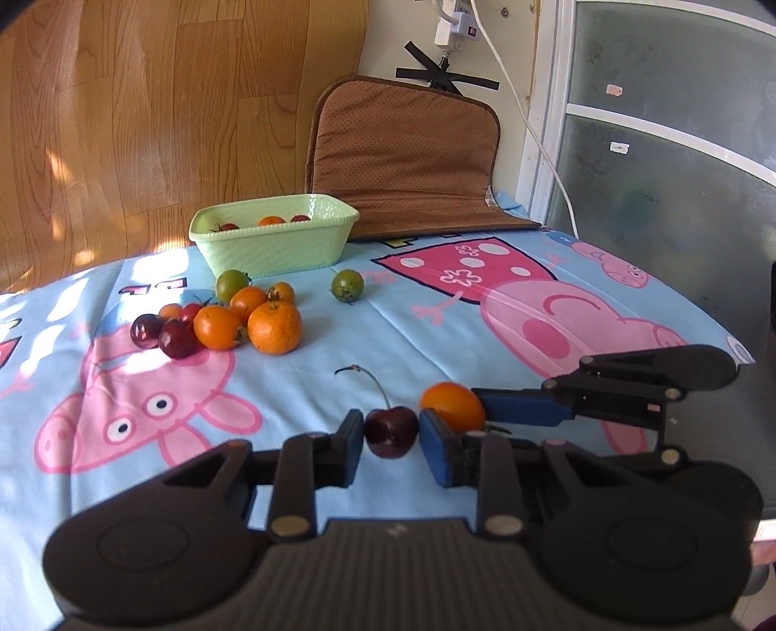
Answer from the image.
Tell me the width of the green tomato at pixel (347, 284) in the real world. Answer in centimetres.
2.7cm
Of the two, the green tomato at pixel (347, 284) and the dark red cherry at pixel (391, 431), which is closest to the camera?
the dark red cherry
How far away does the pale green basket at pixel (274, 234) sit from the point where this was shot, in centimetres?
30.8cm
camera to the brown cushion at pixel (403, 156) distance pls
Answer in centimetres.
54.6cm
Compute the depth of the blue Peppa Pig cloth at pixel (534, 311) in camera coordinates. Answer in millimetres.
311mm
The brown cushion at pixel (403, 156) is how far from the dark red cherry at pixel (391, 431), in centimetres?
52.4cm
